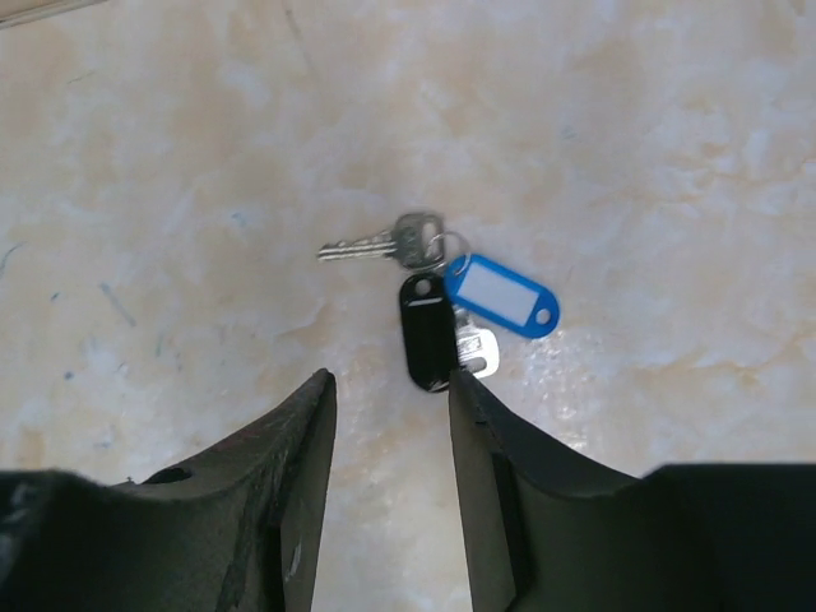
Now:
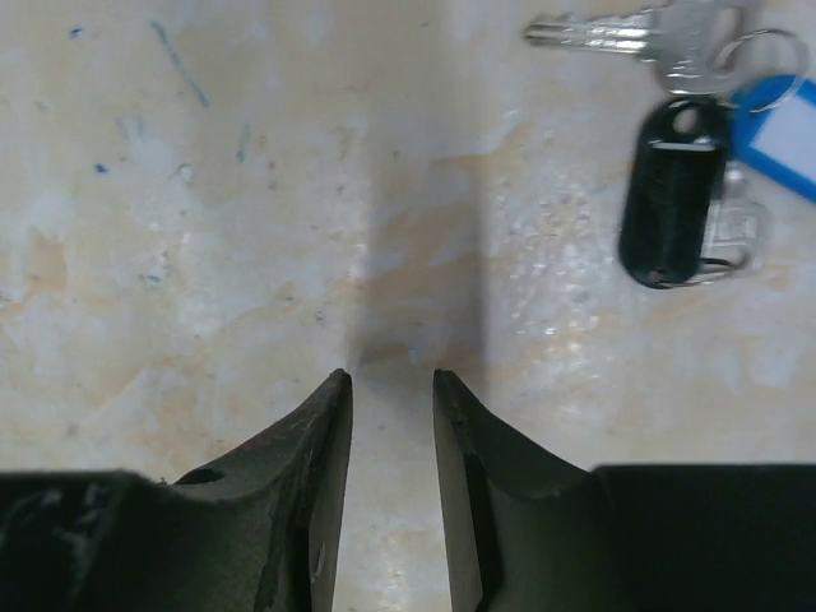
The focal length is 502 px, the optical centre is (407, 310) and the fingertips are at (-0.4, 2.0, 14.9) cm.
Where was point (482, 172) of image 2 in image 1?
[308, 337]
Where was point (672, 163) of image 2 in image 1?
[421, 312]
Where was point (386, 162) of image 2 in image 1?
[248, 341]
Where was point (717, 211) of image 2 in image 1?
[457, 335]
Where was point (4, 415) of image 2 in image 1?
out of view
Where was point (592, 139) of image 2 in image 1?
[371, 307]
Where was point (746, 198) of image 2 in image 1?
[470, 325]
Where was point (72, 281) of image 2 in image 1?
[47, 457]
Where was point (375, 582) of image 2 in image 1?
out of view
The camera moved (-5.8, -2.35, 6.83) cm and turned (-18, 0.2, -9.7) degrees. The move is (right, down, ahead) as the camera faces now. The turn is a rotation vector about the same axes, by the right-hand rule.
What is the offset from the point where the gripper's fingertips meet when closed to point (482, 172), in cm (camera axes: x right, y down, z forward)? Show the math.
Same point in image 1: (308, 337)
Lens distortion: small
Corrected for the turn = (308, 337) rotated by (18, -0.2, 9.7) degrees = (313, 159)
Disparity in x = 313 - 482 = -169 px
Pixels from centre = 313 - 407 = -94 px
Depth = (focal length * move right - pixels from centre * move ahead) / disparity = (502 * (-5.8) - (-94) * 6.83) / (-169) = (-2911.6 - (-642.02)) / (-169) = -2269.58 / (-169) = 13.4 cm
Right of the camera = (x - centre x) * depth / focal length = (482 - 407) * 13.4 / 502 = 2.0 cm
Down from the camera = (y - centre y) * depth / focal length = (172 - 310) * 13.4 / 502 = -3.7 cm
From the fingertips = (right, down, depth) - fingertips = (2.0, -3.7, 13.4) - (-0.4, 2.0, 14.9) = (2.4, -5.7, -1.5) cm
Between the fingers? no
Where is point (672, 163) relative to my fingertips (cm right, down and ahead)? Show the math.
Same point in image 1: (421, 312)
Lens distortion: small
Corrected for the turn = (421, 312) rotated by (18, -0.2, 9.7) degrees = (433, 152)
Disparity in x = 433 - 672 = -239 px
Pixels from centre = 433 - 407 = 26 px
Depth = (focal length * move right - pixels from centre * move ahead) / disparity = (502 * (-5.8) - 26 * 6.83) / (-239) = (-2911.6 - 177.58) / (-239) = -3089.18 / (-239) = 12.9 cm
Right of the camera = (x - centre x) * depth / focal length = (672 - 407) * 12.9 / 502 = 6.8 cm
Down from the camera = (y - centre y) * depth / focal length = (163 - 310) * 12.9 / 502 = -3.8 cm
From the fingertips = (right, down, depth) - fingertips = (6.8, -3.8, 12.9) - (-0.4, 2.0, 14.9) = (7.2, -5.8, -2.0) cm
Between the fingers? no
